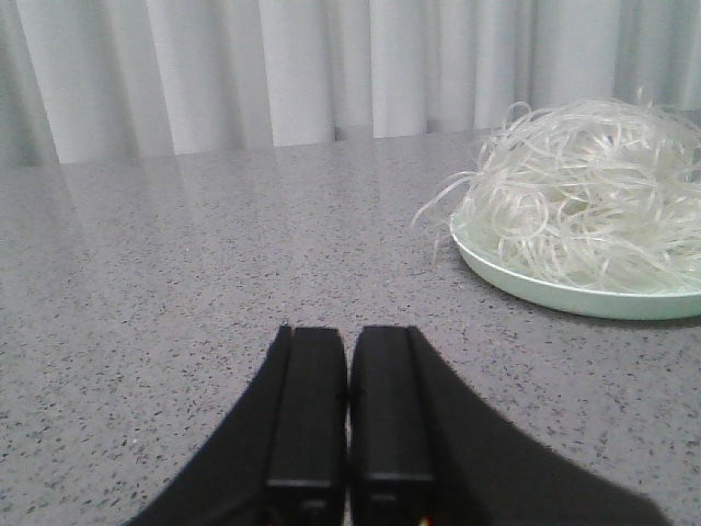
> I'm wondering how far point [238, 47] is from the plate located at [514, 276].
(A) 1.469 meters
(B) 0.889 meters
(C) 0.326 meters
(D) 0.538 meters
D
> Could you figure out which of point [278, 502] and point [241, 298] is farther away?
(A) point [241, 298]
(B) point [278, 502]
A
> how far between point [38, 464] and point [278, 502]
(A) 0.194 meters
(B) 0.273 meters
A
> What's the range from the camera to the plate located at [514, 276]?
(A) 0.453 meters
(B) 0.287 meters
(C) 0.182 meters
B
